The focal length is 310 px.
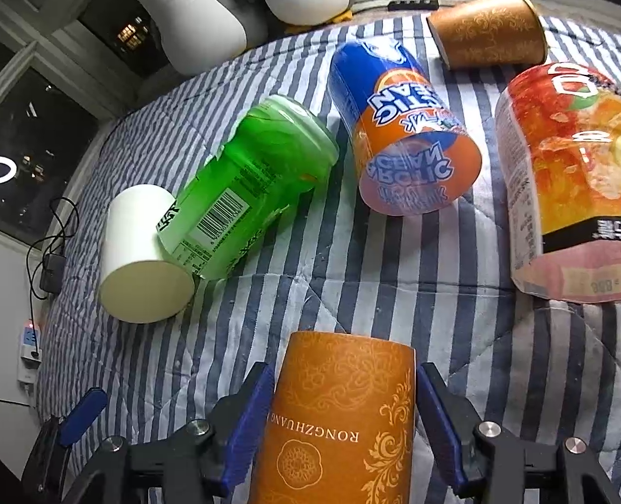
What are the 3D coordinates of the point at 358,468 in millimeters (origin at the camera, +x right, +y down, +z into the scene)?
(14, 69, 79)

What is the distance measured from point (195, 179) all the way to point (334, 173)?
3.69 inches

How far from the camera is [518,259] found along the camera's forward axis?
0.10 m

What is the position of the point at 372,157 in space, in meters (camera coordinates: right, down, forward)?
(0.027, -0.042, 0.130)

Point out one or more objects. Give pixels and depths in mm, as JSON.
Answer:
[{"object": "striped quilt", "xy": [515, 342], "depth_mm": 120}, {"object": "orange cup", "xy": [337, 446], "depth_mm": 83}, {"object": "green bottle", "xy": [247, 194], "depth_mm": 174}, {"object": "white cup", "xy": [143, 262], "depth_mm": 176}]

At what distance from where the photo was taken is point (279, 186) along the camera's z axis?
0.18 metres

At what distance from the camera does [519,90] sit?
0.330ft

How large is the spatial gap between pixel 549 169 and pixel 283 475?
0.472 ft

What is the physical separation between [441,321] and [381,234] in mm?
61

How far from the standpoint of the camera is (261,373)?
10.8cm

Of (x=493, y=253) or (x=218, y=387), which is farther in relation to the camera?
(x=218, y=387)

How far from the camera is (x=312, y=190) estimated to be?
212 millimetres

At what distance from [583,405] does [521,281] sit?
7.4 centimetres

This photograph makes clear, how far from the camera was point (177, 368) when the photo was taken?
204 mm

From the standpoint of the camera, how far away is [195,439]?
7.0 cm

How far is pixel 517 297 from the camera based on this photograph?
12.8 cm

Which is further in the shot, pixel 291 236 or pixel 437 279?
pixel 291 236

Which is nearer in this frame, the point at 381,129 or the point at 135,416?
the point at 381,129
